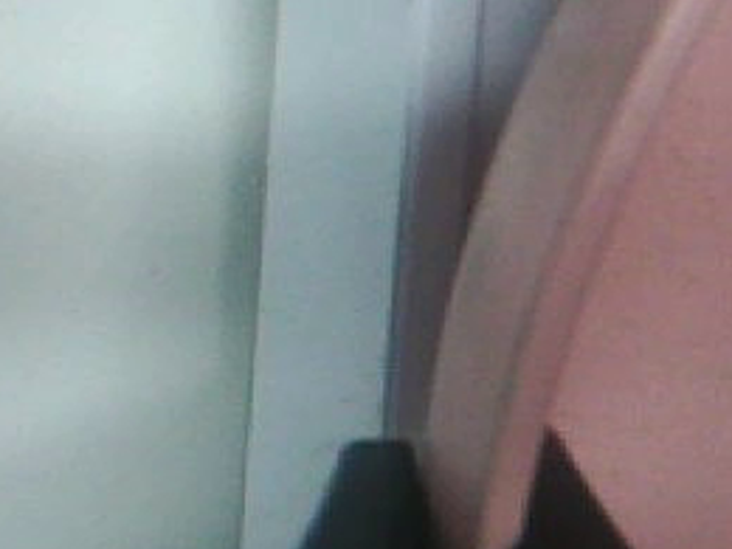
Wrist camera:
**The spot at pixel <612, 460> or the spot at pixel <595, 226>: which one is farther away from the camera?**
The spot at pixel <612, 460>

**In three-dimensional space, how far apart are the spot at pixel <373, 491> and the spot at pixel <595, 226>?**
3 cm

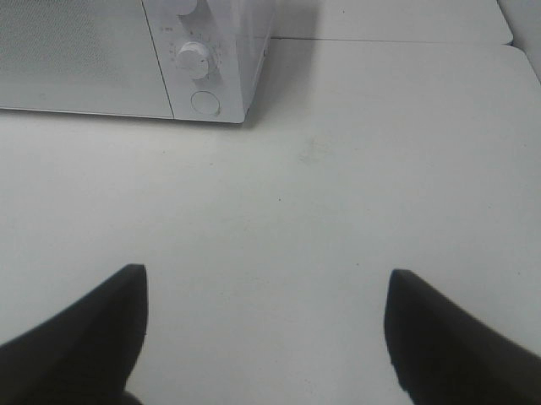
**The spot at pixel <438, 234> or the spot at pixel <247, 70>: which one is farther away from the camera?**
The spot at pixel <247, 70>

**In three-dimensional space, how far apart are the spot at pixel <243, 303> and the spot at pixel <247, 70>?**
28 cm

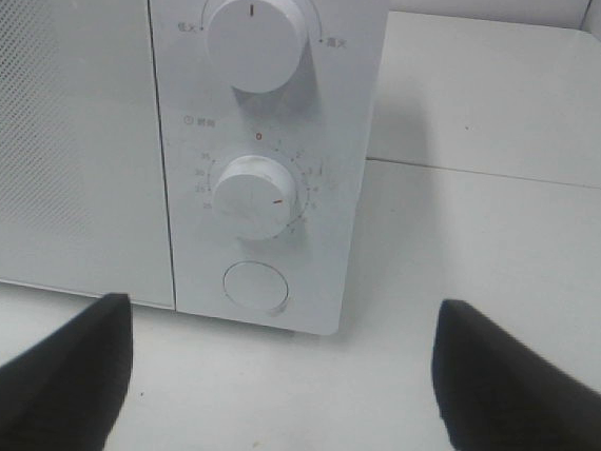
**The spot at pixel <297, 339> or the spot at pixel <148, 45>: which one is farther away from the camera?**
The spot at pixel <297, 339>

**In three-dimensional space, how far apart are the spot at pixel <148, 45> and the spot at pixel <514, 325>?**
27 cm

